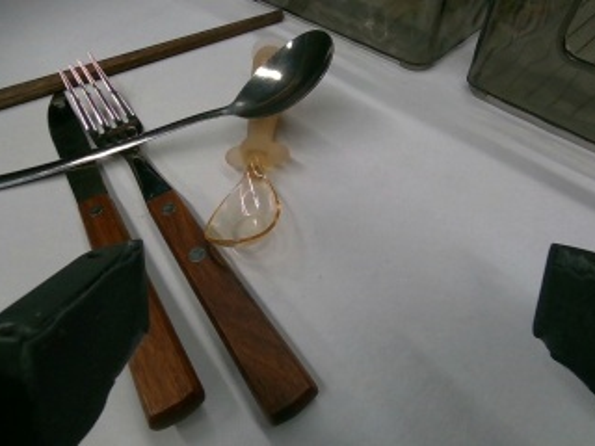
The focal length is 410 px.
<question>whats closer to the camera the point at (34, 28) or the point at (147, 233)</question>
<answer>the point at (147, 233)</answer>
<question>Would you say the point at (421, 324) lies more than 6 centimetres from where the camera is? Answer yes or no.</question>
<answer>yes</answer>
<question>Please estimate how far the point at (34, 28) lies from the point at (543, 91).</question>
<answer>31.6 centimetres</answer>
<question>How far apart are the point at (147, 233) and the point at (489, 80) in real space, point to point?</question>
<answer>16.5 centimetres</answer>
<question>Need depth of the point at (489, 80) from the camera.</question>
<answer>18.5 centimetres</answer>
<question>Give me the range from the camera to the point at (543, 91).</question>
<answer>17.0 centimetres</answer>
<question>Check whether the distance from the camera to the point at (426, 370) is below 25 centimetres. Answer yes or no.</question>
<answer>yes</answer>
